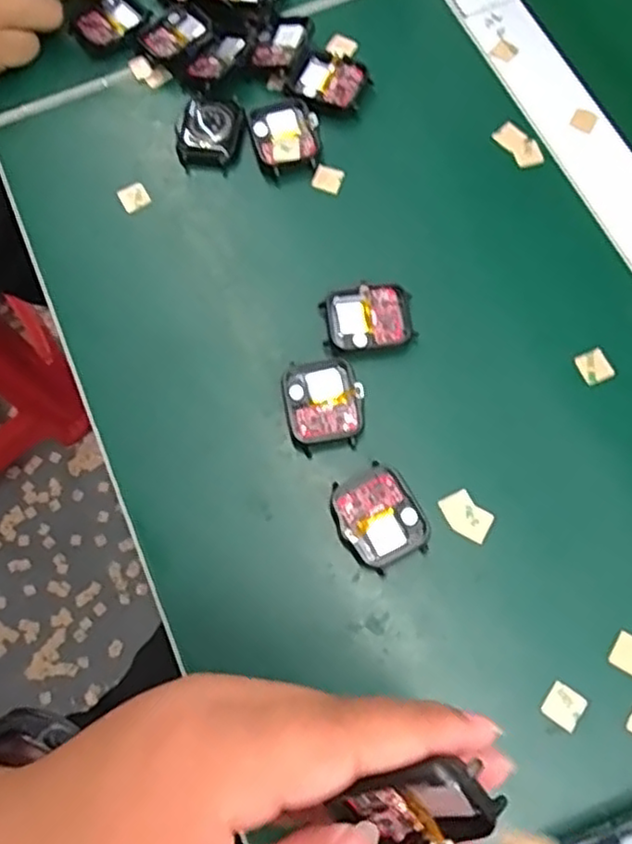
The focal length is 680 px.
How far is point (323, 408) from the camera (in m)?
0.341
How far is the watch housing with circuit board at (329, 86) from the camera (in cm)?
41.0
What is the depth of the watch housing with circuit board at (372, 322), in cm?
36.2
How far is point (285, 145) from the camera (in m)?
0.394
